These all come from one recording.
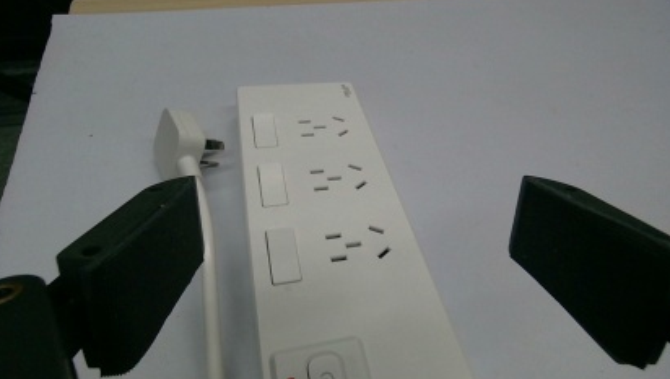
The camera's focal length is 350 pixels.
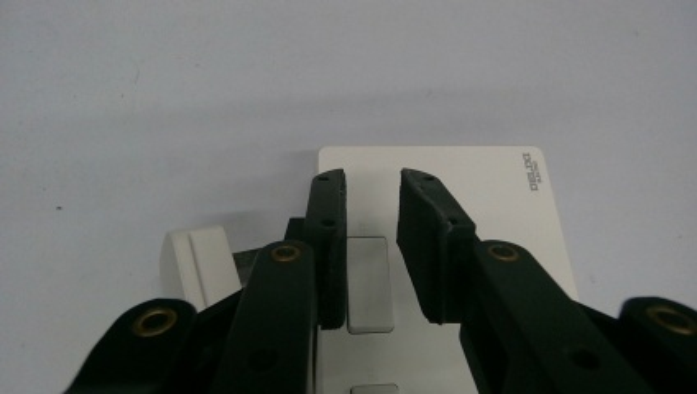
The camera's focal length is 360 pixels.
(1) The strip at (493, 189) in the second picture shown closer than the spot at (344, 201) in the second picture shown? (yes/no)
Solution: no
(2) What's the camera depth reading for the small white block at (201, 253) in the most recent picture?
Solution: 0.102 meters
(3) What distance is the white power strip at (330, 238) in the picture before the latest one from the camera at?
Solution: 0.179 meters
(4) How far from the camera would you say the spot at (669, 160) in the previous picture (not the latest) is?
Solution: 0.286 meters
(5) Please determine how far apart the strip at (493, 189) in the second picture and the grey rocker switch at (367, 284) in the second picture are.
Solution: 0.056 meters
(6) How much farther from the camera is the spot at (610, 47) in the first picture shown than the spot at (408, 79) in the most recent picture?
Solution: 0.232 meters
